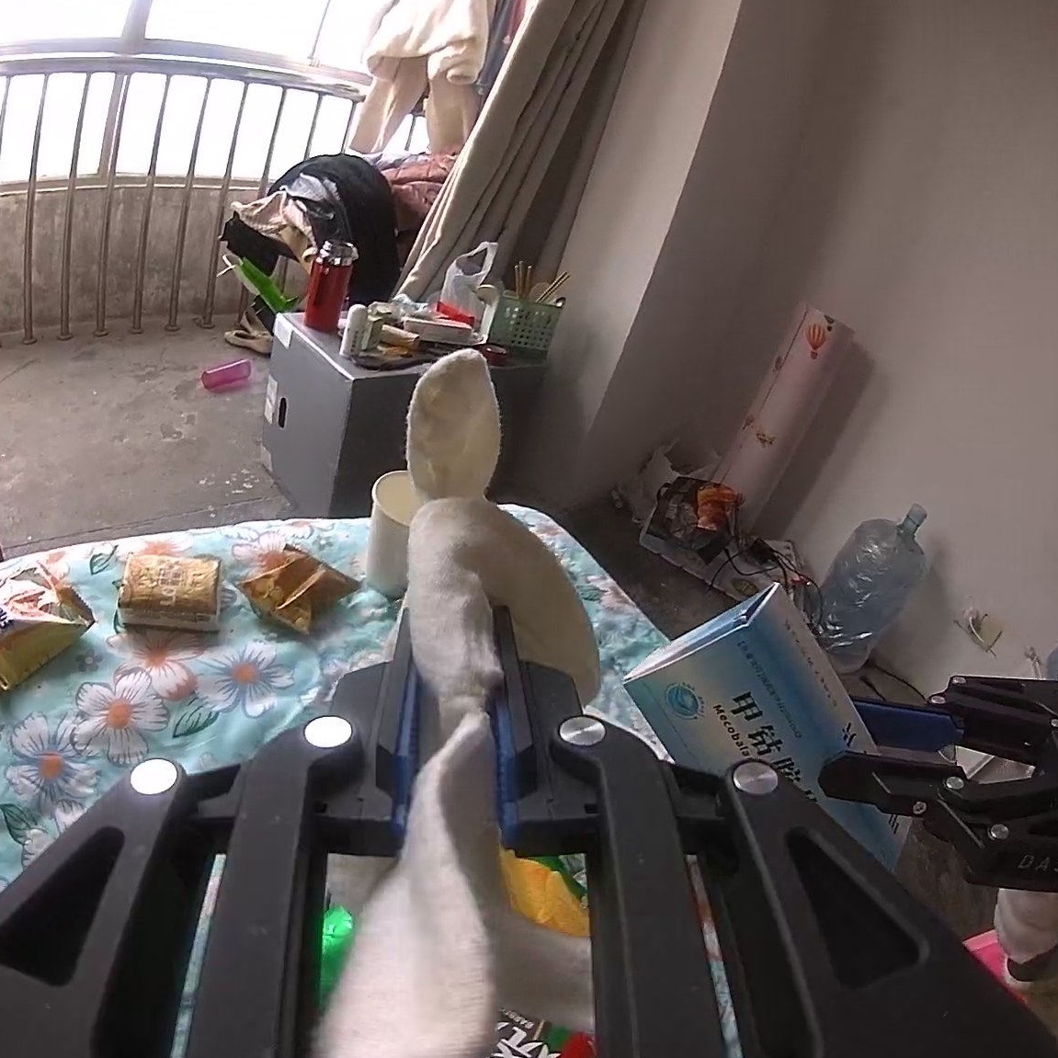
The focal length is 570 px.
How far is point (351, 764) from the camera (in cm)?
7.3
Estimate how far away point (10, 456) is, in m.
1.11
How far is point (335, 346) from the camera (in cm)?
108.6
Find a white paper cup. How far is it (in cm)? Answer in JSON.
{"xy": [395, 497], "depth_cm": 42.5}
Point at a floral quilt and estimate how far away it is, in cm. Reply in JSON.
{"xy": [17, 763], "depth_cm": 22.6}
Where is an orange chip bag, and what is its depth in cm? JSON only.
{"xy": [17, 626], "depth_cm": 27.7}
